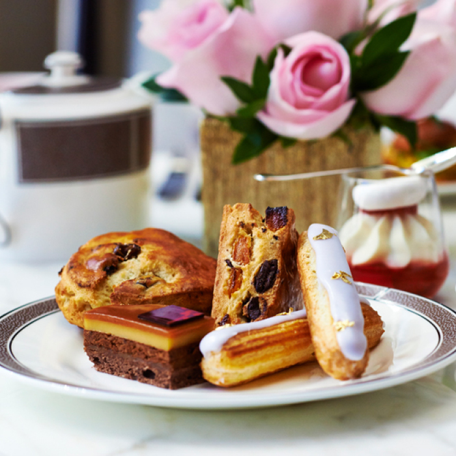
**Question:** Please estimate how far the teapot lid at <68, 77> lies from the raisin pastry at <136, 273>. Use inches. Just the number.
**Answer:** 8.9

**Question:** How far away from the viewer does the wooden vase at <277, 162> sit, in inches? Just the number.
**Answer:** 24.9

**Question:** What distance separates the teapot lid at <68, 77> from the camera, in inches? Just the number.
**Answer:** 26.4

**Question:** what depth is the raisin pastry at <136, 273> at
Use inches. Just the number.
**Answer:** 19.4

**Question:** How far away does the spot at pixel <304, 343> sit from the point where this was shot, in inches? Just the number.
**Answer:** 17.0

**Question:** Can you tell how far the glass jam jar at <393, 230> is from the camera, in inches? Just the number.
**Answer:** 20.4

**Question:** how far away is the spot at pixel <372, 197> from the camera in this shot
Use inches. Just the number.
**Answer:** 20.3

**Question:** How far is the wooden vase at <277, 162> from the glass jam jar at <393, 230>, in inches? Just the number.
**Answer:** 5.3

